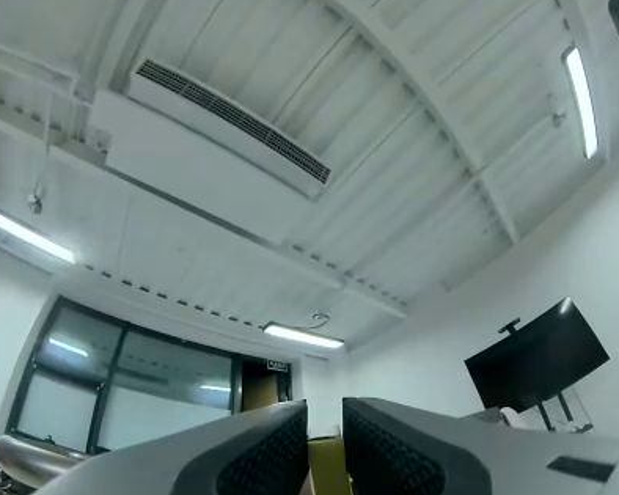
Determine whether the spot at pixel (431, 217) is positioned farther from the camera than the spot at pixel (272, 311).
no
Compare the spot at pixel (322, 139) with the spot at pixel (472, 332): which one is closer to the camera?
spot at pixel (322, 139)
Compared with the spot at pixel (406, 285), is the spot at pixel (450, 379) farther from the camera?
no
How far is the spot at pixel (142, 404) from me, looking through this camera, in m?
2.24
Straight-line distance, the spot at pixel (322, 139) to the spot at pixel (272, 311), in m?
2.22
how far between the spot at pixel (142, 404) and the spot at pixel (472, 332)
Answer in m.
4.26
